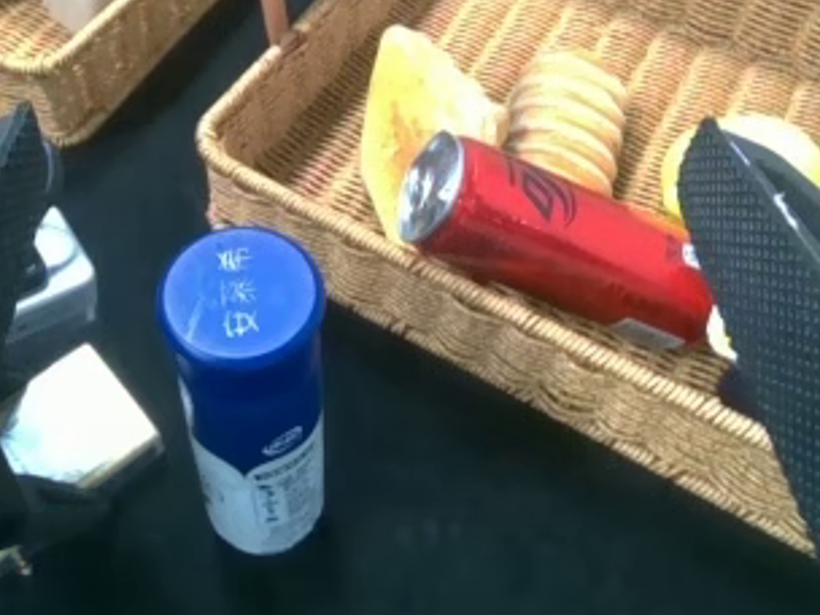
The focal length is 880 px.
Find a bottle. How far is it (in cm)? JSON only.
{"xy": [246, 387], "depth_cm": 25.5}
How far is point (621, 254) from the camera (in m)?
0.384
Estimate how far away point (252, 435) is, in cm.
27.9
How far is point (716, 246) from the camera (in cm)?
12.0
